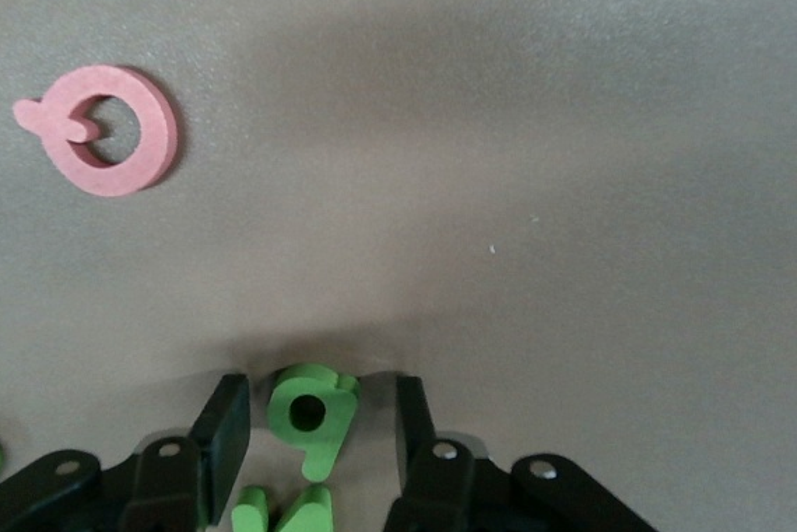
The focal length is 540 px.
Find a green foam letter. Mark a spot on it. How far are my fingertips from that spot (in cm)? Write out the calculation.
Where the fingertips would meet: pixel (320, 425), depth ≈ 16.4 cm
Green foam letter: pixel (313, 402), depth ≈ 16.0 cm
Forward = object depth − fingertip depth = 16.0 − 16.4 = -0.4 cm
Right of the fingertips ≈ -0.2 cm
Down from the fingertips ≈ -0.8 cm
Distance = √(forward² + right² + down²) = √((-0.4)² + (-0.2)² + (-0.8)²) = 0.9 cm
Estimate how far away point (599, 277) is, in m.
0.152
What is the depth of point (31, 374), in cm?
15.9
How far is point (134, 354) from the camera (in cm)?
15.7
